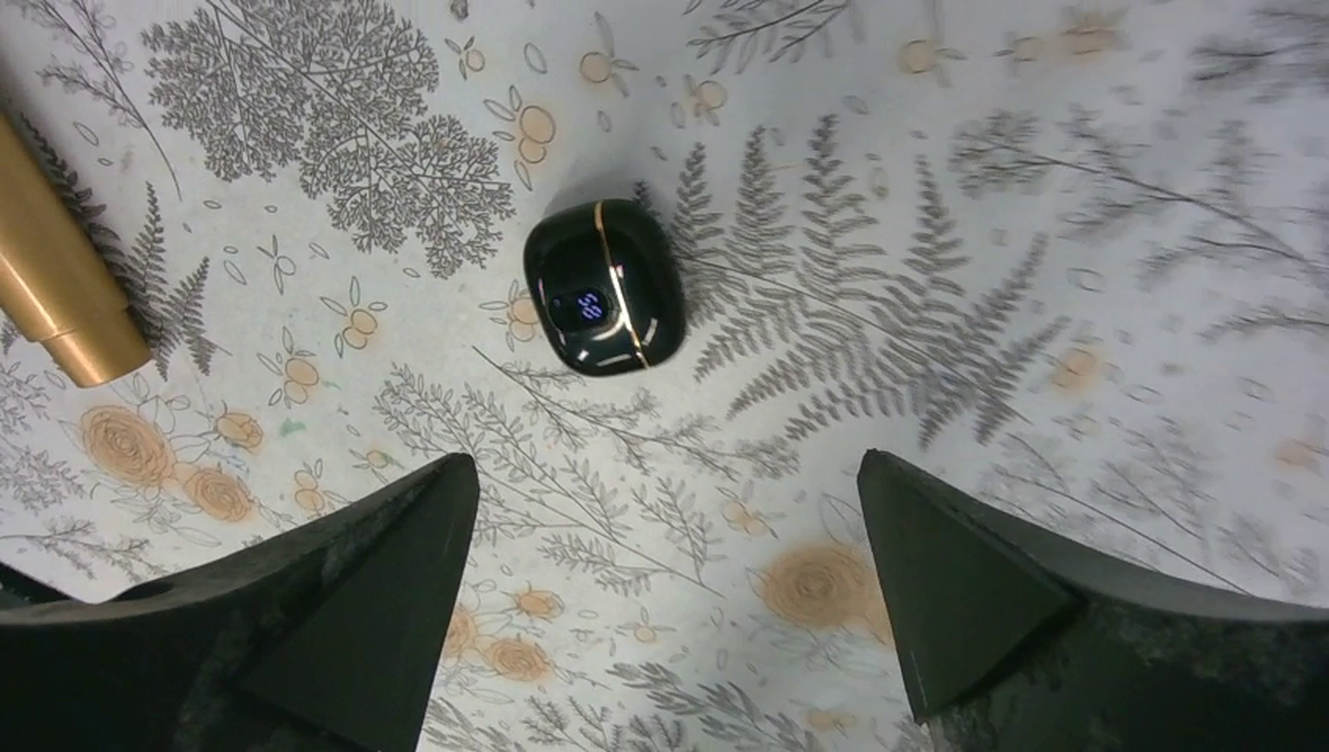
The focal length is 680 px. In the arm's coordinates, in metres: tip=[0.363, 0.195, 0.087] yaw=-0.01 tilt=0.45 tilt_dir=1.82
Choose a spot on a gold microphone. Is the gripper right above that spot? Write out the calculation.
Gold microphone: pixel (61, 298)
Where the gripper would land: (700, 331)
Error right in the image ≈ -0.210 m
Error up in the image ≈ 0.014 m
Image right, in the arm's axes = (cos(yaw), sin(yaw)) = (cos(-0.01), sin(-0.01)) = (1.000, -0.010)
Image up, in the arm's axes = (-sin(yaw), cos(yaw)) = (0.010, 1.000)
Move = error right × image right + error up × image up = -0.210 × (1.000, -0.010) + 0.014 × (0.010, 1.000) = (-0.210, 0.016) m
New position = tip + move = (0.363, 0.195) + (-0.210, 0.016) = (0.153, 0.211) m
Length of the move = √((-0.210)² + 0.016²) = 0.211 m
Lined up (within 0.02 m)? 0.211 ≥ 0.02, so no
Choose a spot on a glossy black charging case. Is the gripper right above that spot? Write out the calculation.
Glossy black charging case: pixel (602, 274)
Where the gripper would land: (700, 331)
Error right in the image ≈ -0.026 m
Error up in the image ≈ 0.026 m
Image right, in the arm's axes = (cos(yaw), sin(yaw)) = (cos(-0.01), sin(-0.01)) = (1.000, -0.010)
Image up, in the arm's axes = (-sin(yaw), cos(yaw)) = (0.010, 1.000)
Move = error right × image right + error up × image up = -0.026 × (1.000, -0.010) + 0.026 × (0.010, 1.000) = (-0.026, 0.026) m
New position = tip + move = (0.363, 0.195) + (-0.026, 0.026) = (0.337, 0.221) m
Length of the move = √((-0.026)² + 0.026²) = 0.037 m
Lined up (within 0.02 m)? 0.037 ≥ 0.02, so no
